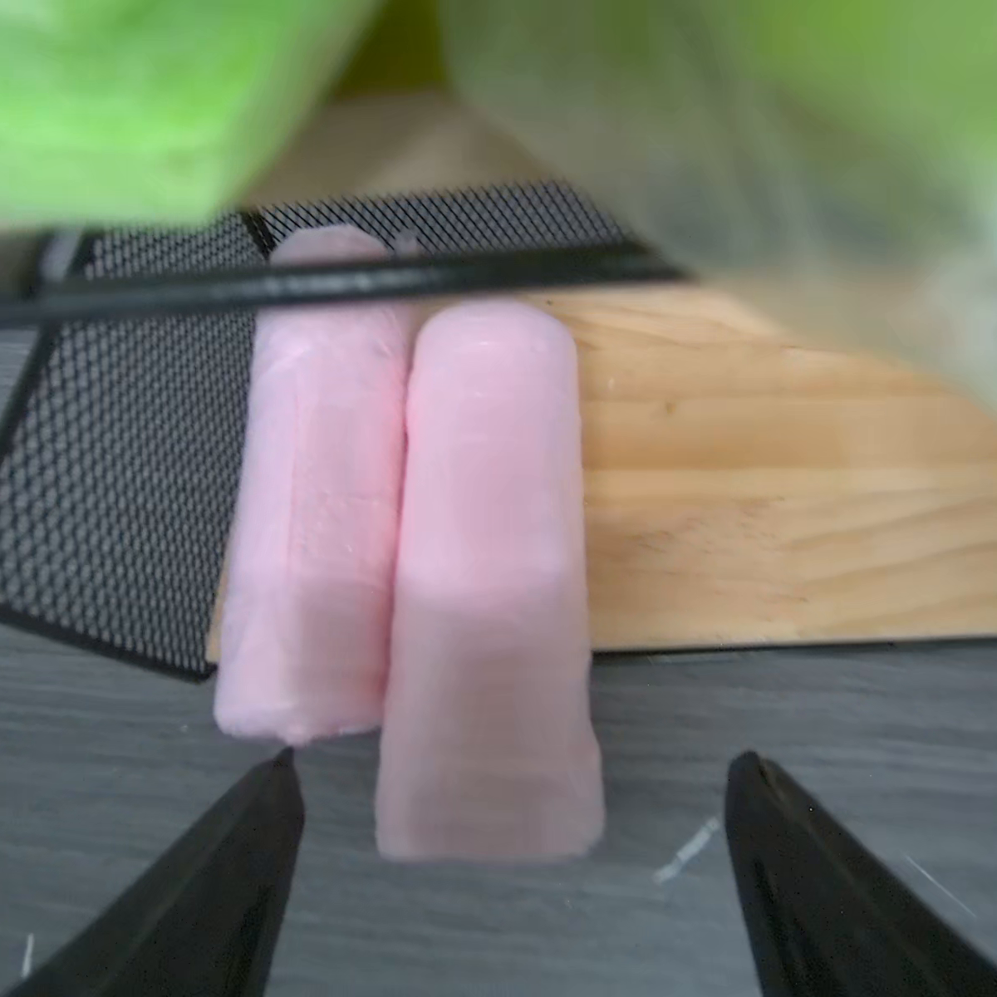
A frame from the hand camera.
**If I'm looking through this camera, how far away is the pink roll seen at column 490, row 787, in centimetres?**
11

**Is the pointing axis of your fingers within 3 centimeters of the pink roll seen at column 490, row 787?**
Yes

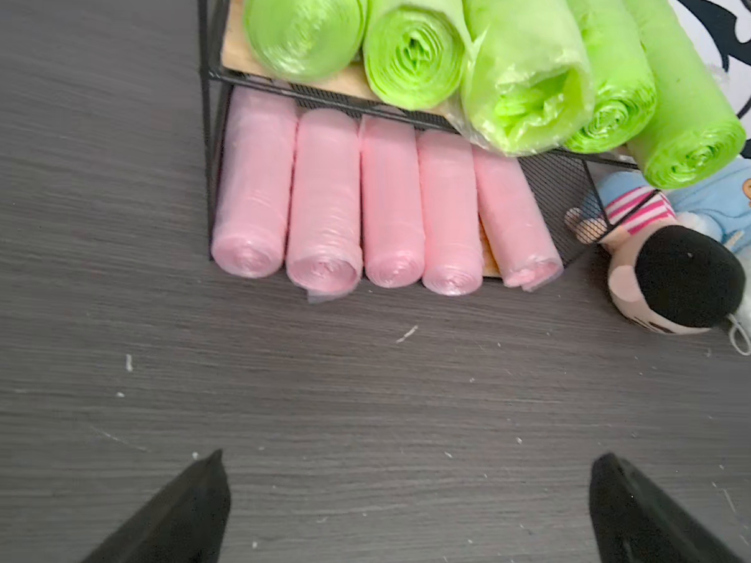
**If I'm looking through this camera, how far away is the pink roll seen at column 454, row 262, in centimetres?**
31

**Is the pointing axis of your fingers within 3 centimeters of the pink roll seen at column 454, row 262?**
No

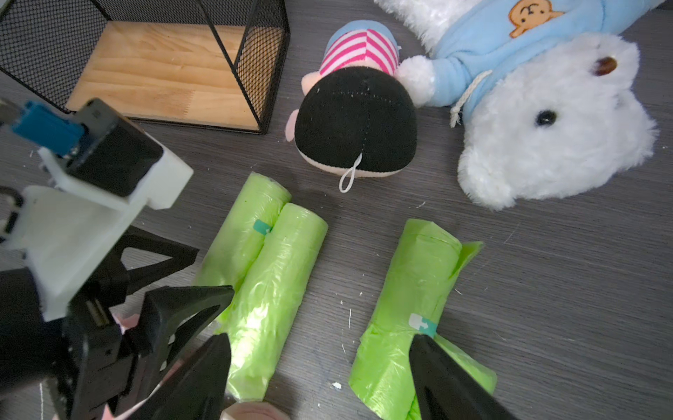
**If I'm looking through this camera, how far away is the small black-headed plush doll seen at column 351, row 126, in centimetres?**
19

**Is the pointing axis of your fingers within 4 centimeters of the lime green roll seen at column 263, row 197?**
No

